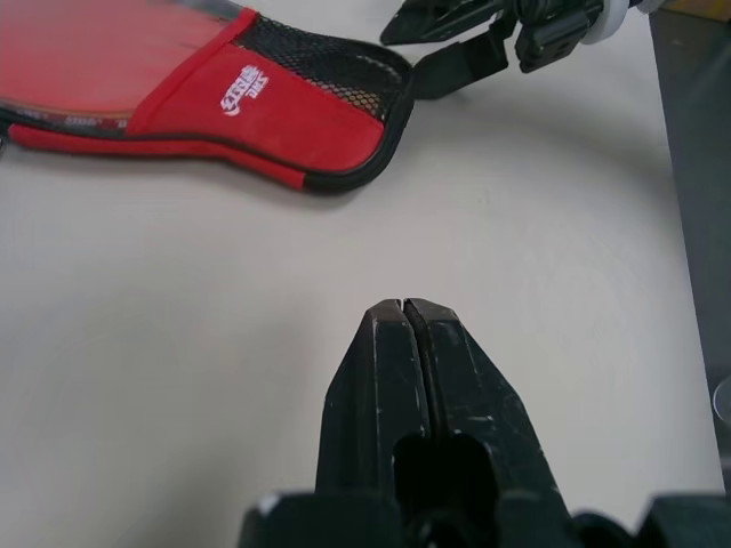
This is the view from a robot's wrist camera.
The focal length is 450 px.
range to the surface at (x=530, y=255) = 21.6 centimetres
additional distance the surface at (x=279, y=32) beyond the surface at (x=549, y=271) = 4.6 centimetres
viewer distance to the surface at (x=206, y=190) = 20.8 centimetres
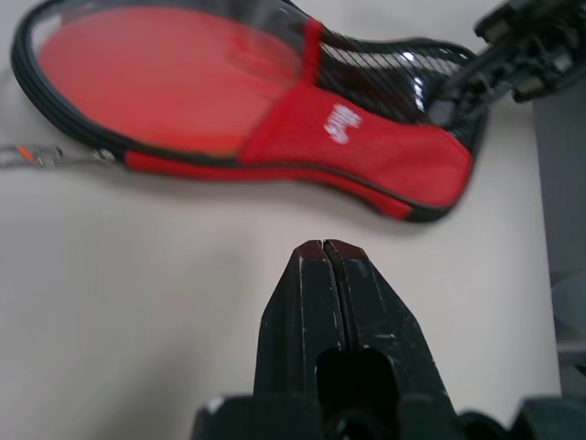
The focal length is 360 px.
range to the surface at (x=548, y=74) = 20.9 centimetres
additional distance the surface at (x=418, y=82) beyond the surface at (x=335, y=285) = 14.5 centimetres
viewer distance to the surface at (x=441, y=133) = 20.6 centimetres
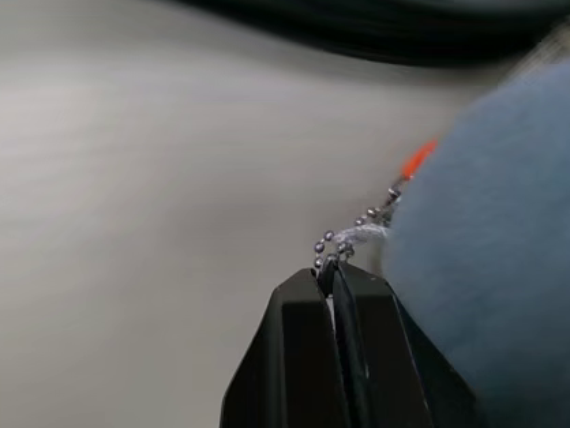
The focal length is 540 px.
range to the surface at (x=390, y=365) = 6.7 centimetres
viewer distance to the surface at (x=340, y=312) = 8.1 centimetres
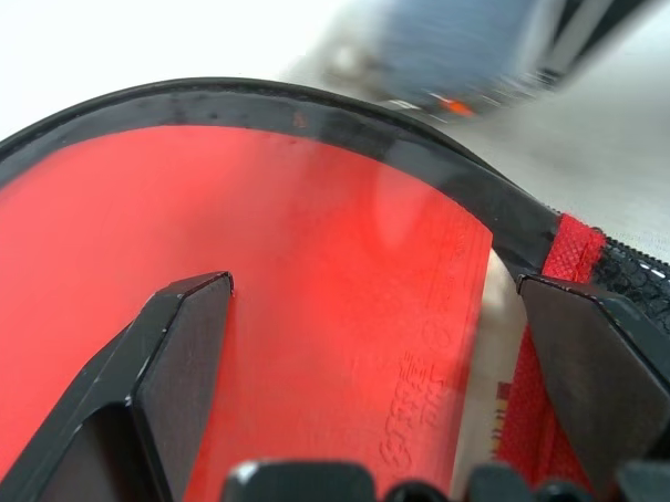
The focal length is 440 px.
range to the surface at (x=567, y=372) = 8.3 centimetres
viewer distance to the surface at (x=485, y=264) = 11.2 centimetres
